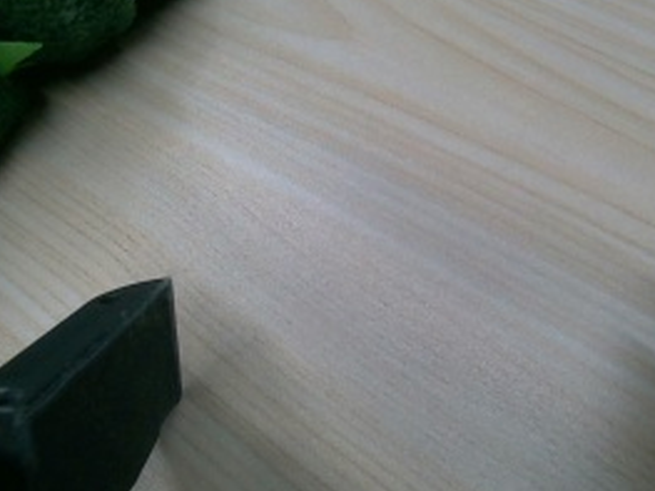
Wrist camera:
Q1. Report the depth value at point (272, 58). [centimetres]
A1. ~14.1 cm

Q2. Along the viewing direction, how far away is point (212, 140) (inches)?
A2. ~5.1 in

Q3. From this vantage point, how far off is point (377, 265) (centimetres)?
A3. ~11.0 cm

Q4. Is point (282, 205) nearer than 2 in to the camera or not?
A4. nope

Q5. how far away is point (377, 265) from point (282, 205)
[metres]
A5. ~0.025 m

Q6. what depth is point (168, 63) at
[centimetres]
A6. ~14.2 cm

